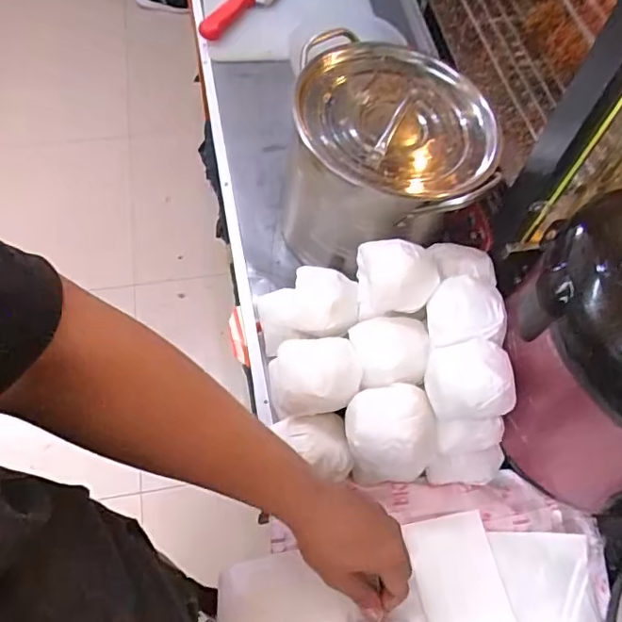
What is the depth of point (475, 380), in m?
0.480
